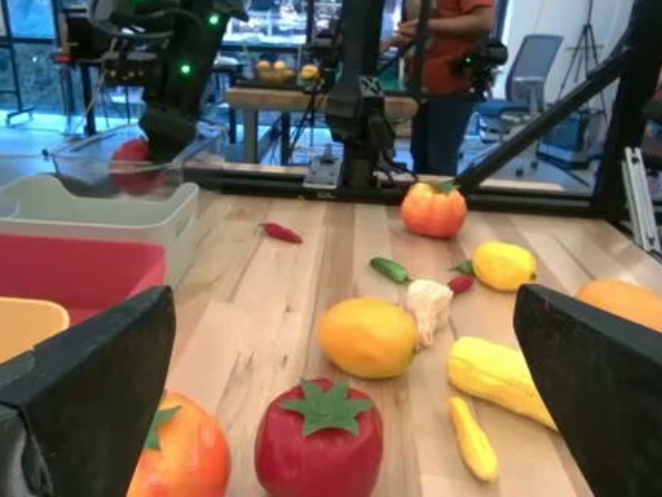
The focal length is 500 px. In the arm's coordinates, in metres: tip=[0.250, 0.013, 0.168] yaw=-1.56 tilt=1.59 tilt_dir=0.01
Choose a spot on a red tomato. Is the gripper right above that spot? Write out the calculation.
Red tomato: at (323, 465)
Where the gripper would land: below the image
Offset right in the image: about 0.007 m
Offset up in the image: about 0.085 m
Image right, in the arm's axes = (cos(yaw), sin(yaw)) = (cos(-1.56), sin(-1.56)) = (0.011, -1.000)
Image up, in the arm's axes = (-sin(yaw), cos(yaw)) = (1.000, 0.011)
Move = offset right * image right + offset up * image up = 0.007 * (0.011, -1.000) + 0.085 * (1.000, 0.011) = (0.085, -0.006) m
New position = tip + move = (0.250, 0.013) + (0.085, -0.006) = (0.335, 0.007) m
Distance to move = sqrt(0.085^2 + (-0.006)^2) = 0.085 m
Lined up (within 0.02 m)? 0.085 >= 0.02, so no
